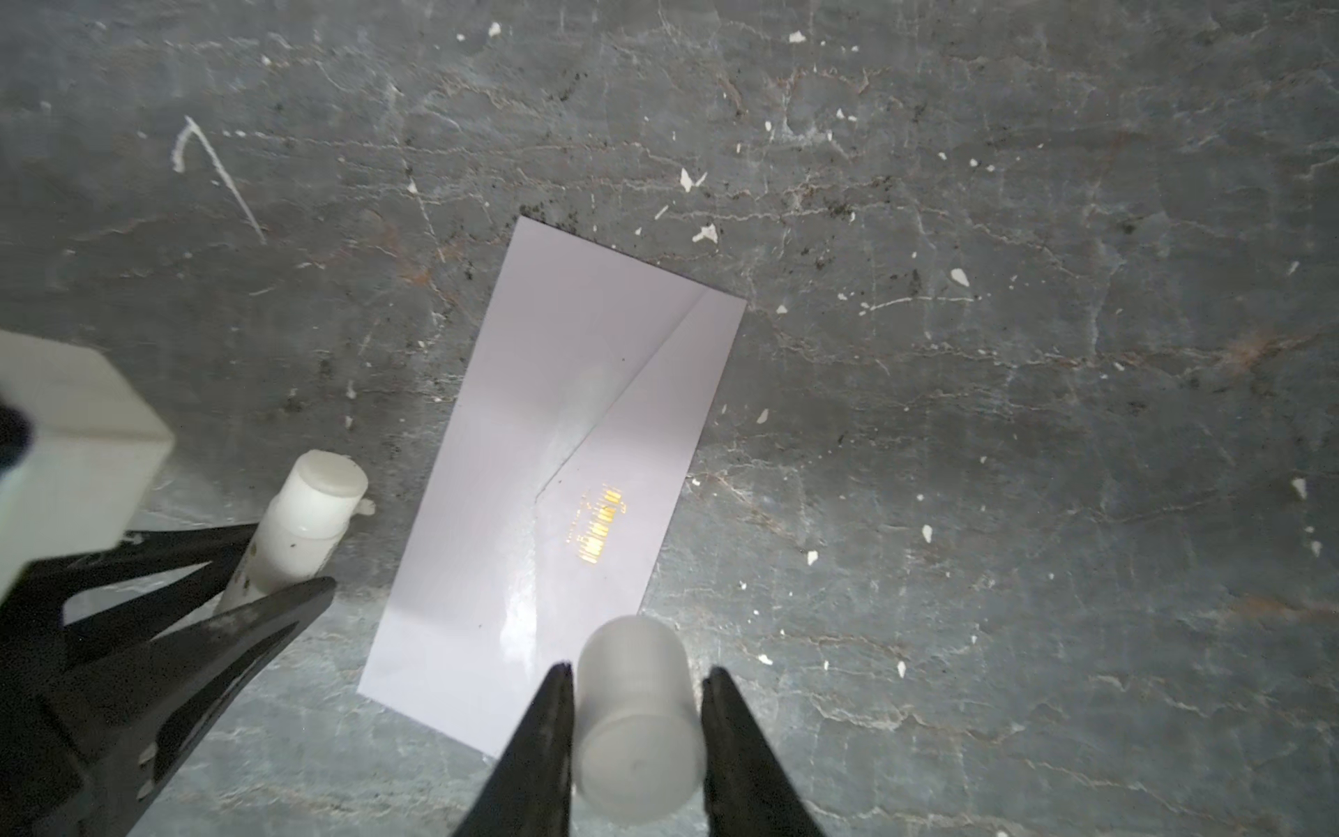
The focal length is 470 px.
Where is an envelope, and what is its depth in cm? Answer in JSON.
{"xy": [593, 376], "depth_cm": 21.1}
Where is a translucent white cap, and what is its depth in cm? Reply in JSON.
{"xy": [639, 751], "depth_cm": 7.7}
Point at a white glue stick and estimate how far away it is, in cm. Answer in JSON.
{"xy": [304, 521], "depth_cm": 15.9}
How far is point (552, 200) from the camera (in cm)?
21.5
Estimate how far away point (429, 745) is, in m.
0.217
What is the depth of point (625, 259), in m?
0.211
